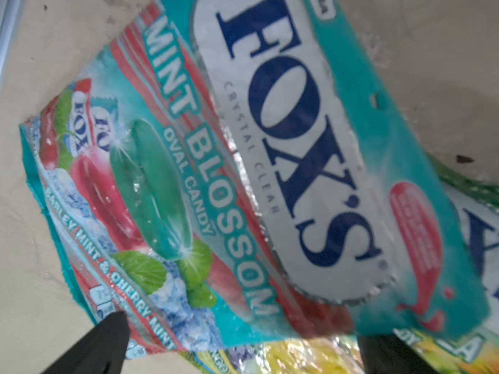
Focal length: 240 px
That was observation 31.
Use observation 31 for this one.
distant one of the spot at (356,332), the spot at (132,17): the spot at (132,17)
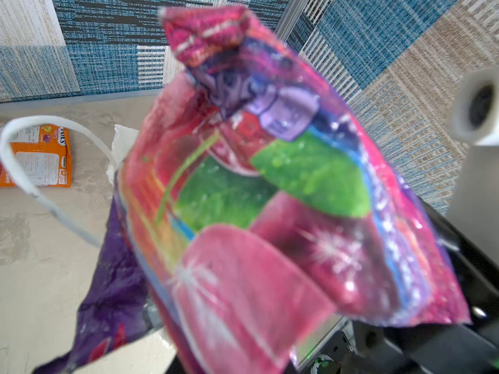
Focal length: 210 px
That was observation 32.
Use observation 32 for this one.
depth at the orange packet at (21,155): 349 mm
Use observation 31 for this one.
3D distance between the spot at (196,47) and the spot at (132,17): 64 mm
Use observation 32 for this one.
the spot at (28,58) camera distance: 374 mm
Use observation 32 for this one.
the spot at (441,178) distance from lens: 474 mm
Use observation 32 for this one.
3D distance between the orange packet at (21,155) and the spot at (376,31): 764 mm
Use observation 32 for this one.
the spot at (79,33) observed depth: 389 mm
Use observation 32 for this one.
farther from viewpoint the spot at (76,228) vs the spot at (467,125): the spot at (76,228)
